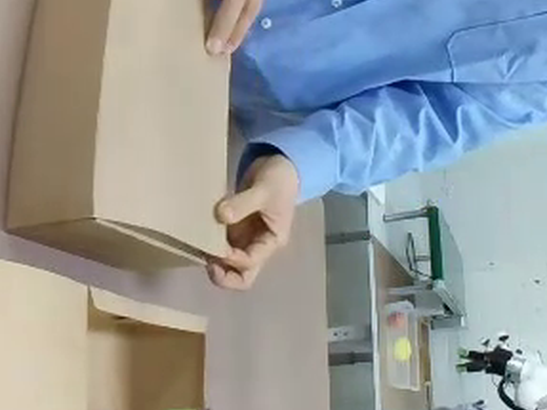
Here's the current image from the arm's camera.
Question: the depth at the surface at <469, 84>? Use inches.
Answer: 31.0 in.

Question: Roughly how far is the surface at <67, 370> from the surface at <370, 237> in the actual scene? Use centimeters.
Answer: 178.0 cm.

